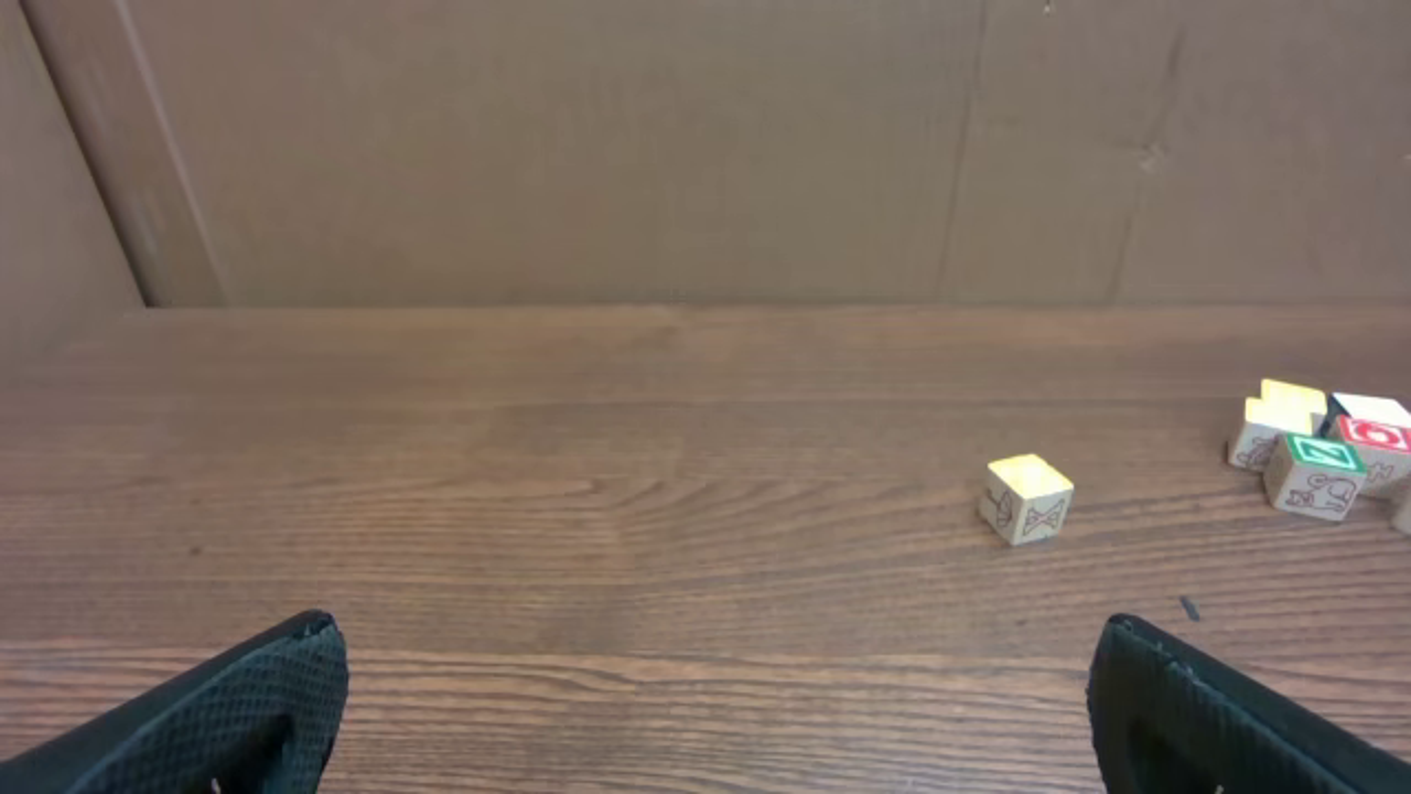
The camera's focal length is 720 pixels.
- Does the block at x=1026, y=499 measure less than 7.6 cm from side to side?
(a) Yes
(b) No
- a
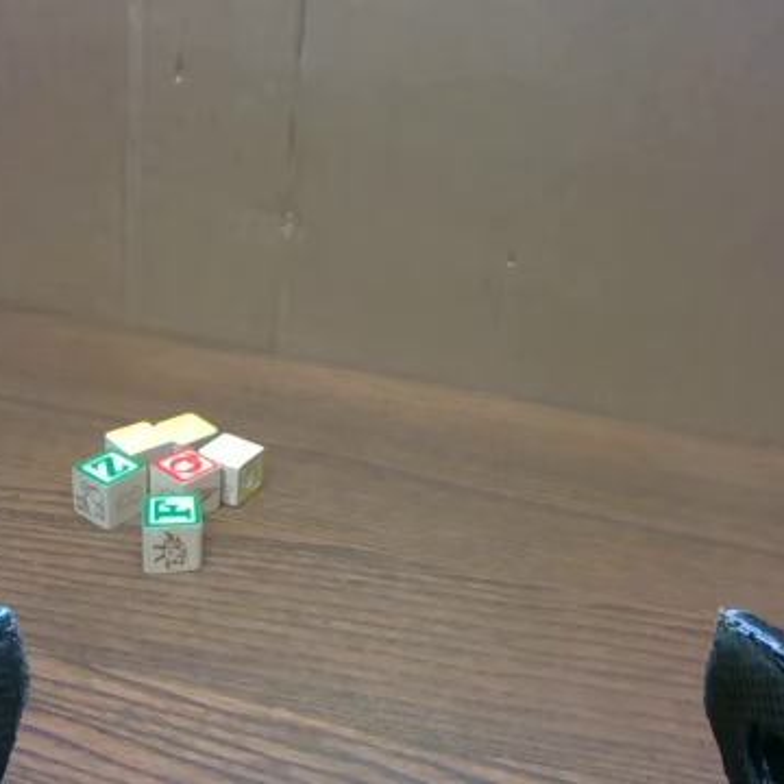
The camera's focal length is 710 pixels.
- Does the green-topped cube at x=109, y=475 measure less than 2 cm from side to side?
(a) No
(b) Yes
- a
